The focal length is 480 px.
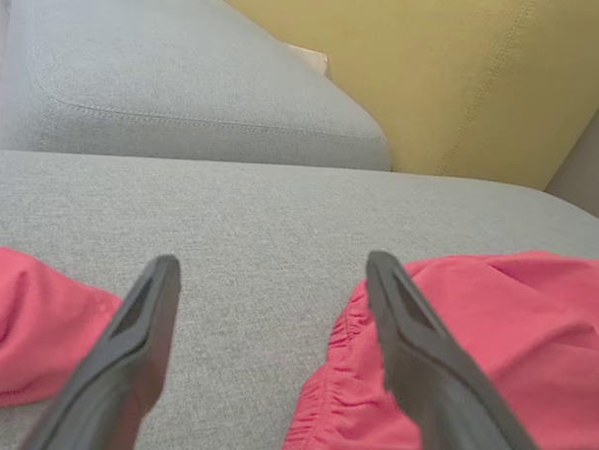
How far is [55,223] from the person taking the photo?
0.280m

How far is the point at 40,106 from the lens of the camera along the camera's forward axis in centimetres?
54.8

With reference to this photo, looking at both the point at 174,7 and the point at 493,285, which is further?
the point at 174,7

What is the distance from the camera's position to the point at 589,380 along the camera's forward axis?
225 mm

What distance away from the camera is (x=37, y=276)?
7.47 inches

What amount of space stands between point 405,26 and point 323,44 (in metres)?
0.254

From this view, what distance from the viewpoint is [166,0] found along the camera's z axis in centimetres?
99.3

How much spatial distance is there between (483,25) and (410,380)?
29.64 inches

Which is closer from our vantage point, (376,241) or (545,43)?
(376,241)

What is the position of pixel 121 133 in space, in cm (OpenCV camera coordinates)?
(-21.4, -11.0, 56.7)

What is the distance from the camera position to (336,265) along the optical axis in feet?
1.060

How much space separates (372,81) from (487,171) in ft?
0.879

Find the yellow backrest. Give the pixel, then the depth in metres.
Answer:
(427, 18), 0.803 metres

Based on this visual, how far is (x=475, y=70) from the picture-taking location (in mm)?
732

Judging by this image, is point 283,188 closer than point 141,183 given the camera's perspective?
No

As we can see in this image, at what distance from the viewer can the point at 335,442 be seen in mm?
168

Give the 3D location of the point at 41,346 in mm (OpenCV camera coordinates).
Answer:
(-97, 46, 175)

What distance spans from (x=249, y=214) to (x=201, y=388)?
0.533 ft
